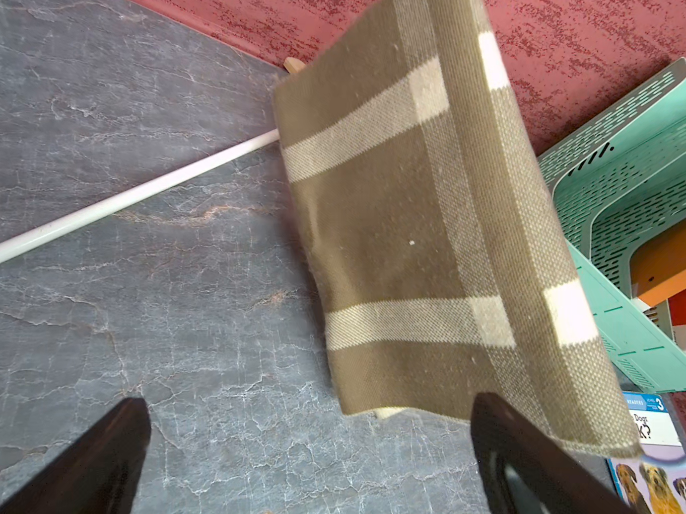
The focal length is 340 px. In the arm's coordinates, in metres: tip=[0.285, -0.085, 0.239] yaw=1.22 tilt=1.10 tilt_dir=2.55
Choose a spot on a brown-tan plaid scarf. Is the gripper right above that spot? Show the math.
Brown-tan plaid scarf: pixel (456, 308)
Where the gripper would land: (188, 439)
Offset right in the picture ≈ 0.137 m
Offset up in the picture ≈ 0.066 m
Picture right, in the arm's axes = (cos(yaw), sin(yaw)) = (cos(1.22), sin(1.22)) = (0.344, 0.939)
Picture up, in the arm's axes = (-sin(yaw), cos(yaw)) = (-0.939, 0.344)
Move = offset right * picture right + offset up * picture up = 0.137 * (0.344, 0.939) + 0.066 * (-0.939, 0.344) = (-0.015, 0.151) m
Goal = tip + move = (0.285, -0.085) + (-0.015, 0.151) = (0.270, 0.066) m
Distance to move = sqrt((-0.015)^2 + 0.151^2) = 0.152 m
Lined up (within 0.02 m)? 0.152 >= 0.02, so no
